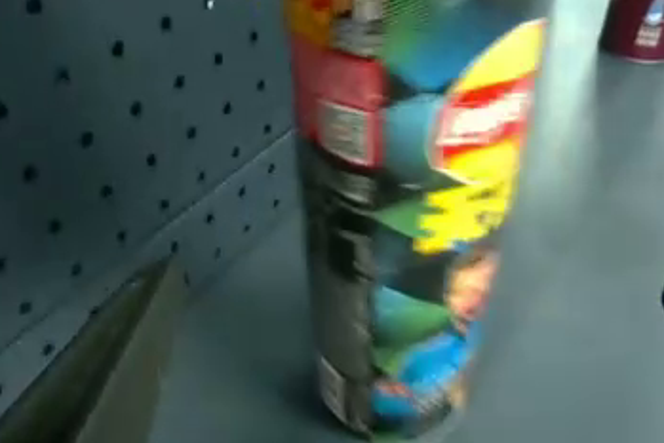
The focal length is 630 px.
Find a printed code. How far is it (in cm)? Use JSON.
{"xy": [341, 120], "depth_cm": 16.7}
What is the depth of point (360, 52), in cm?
15.1
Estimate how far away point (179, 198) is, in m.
0.295
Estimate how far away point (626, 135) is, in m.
0.445
